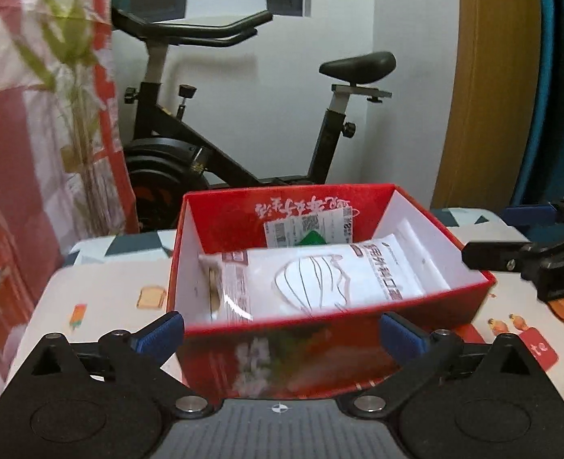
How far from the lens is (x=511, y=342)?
2.88 inches

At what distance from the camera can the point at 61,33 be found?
1.158 ft

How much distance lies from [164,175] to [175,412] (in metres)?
0.924

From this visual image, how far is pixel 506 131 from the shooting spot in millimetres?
659

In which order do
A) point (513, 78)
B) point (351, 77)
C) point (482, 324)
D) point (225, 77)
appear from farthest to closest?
point (225, 77) → point (351, 77) → point (513, 78) → point (482, 324)

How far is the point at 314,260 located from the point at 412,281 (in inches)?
4.88

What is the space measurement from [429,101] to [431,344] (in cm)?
89.9

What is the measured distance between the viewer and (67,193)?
1.527ft

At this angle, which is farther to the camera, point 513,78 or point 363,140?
point 363,140

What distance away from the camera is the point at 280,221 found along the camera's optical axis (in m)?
0.418

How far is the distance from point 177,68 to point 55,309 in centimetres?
97.0

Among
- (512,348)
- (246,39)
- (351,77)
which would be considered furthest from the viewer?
(246,39)

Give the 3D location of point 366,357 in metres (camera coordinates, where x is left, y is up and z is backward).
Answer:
(-0.077, -0.116, -0.252)

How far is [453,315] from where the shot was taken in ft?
0.822

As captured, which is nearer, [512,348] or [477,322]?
[512,348]

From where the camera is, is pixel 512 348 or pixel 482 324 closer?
pixel 512 348

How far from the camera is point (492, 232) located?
1.861ft

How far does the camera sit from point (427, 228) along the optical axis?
0.354m

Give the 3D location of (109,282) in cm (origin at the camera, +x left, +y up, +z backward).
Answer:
(26.6, -8.0, -40.9)

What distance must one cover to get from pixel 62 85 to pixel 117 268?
0.361 metres

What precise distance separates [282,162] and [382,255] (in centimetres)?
93.5

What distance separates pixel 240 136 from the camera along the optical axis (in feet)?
3.796

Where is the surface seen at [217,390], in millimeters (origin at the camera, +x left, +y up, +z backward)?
(58, -143, -240)
